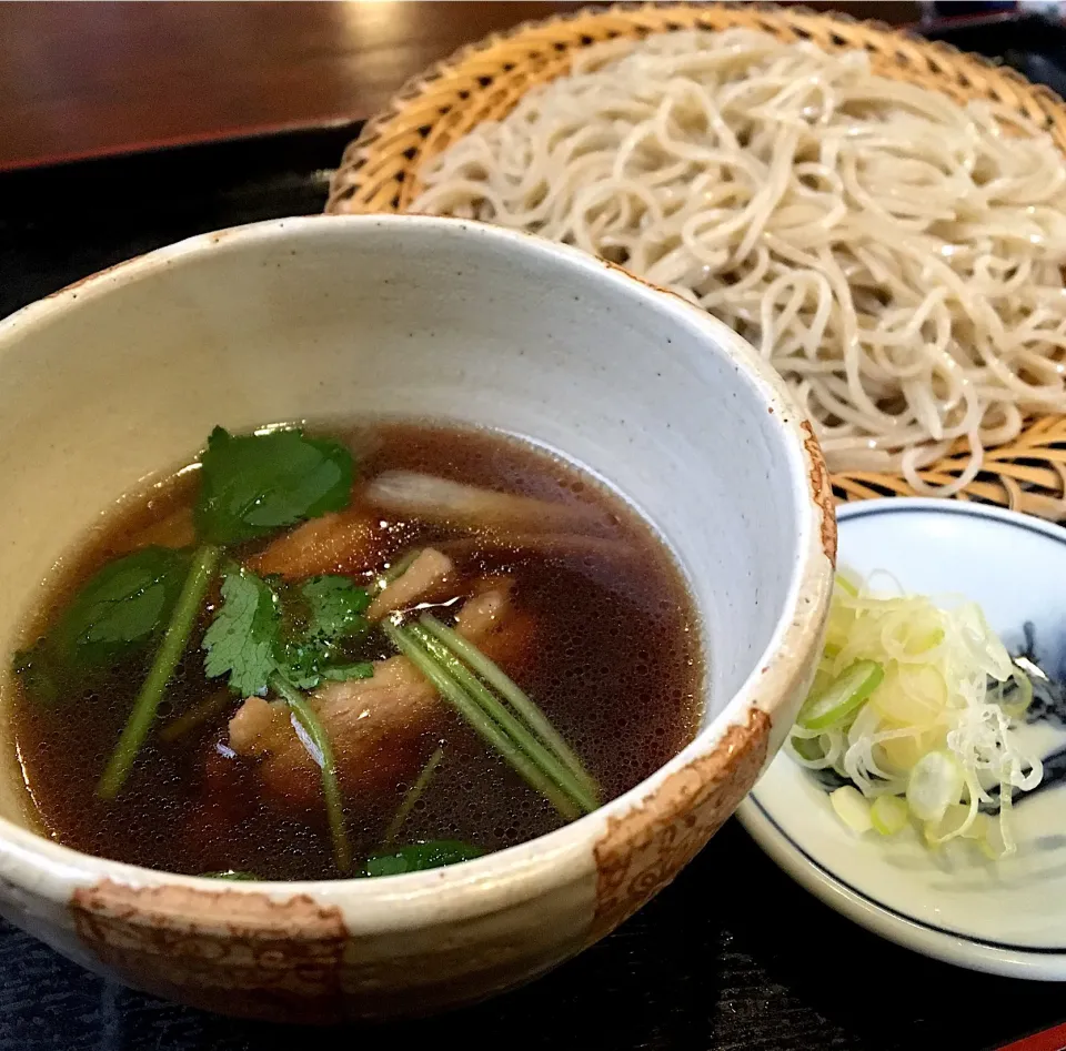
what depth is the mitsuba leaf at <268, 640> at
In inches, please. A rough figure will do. 10 inches
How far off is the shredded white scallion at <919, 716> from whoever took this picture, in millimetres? 259 millimetres
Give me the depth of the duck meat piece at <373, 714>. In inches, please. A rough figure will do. 9 inches
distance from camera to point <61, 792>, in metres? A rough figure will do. 0.22 metres
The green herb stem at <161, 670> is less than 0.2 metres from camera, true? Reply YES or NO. NO
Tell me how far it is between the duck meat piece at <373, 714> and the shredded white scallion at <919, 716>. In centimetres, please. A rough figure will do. 9 centimetres
